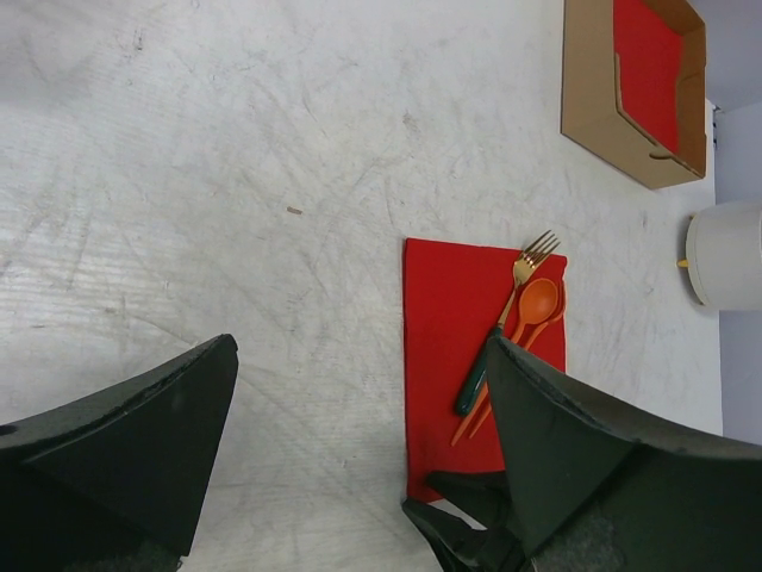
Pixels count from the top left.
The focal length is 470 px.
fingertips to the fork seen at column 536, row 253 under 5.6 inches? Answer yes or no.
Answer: no
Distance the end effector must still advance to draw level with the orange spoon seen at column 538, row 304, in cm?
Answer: 18.2 centimeters ahead.
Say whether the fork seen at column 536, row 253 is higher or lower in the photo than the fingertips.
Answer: In the photo, the fork seen at column 536, row 253 appears higher than the fingertips.
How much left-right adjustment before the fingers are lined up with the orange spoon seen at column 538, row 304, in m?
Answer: Close to 0.149 meters to the right.
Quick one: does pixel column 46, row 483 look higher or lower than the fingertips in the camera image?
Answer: Pixel column 46, row 483 is lower in the camera image.
